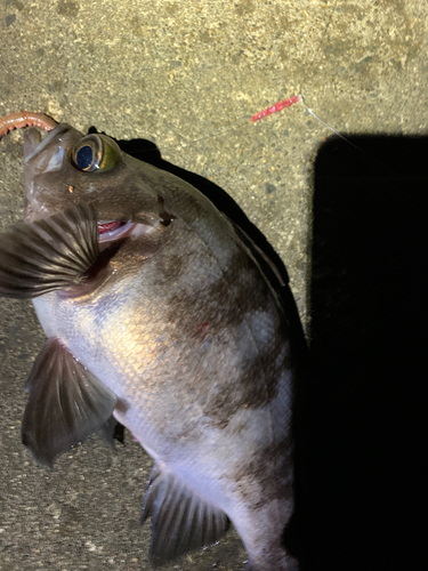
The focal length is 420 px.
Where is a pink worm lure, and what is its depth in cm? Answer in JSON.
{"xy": [276, 107], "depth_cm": 17.5}
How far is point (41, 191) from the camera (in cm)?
13.4
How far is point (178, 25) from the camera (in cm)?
16.8
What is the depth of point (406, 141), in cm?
18.5
